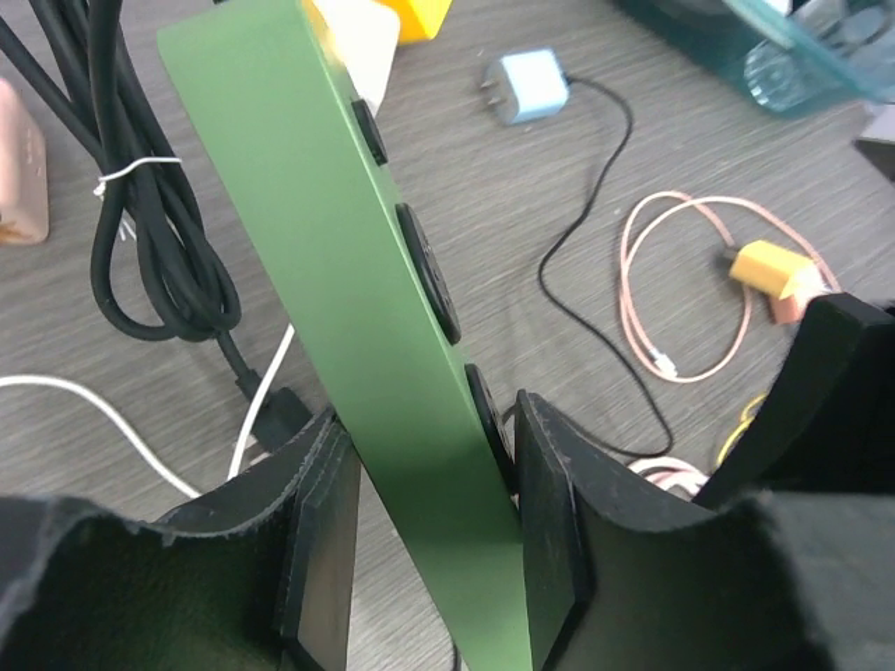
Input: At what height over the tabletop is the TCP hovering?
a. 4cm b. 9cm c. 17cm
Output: c
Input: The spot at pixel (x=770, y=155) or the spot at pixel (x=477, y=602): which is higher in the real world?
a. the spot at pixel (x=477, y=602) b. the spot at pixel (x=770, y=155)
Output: a
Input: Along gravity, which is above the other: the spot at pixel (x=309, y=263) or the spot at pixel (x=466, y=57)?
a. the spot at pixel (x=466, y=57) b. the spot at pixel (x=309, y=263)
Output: b
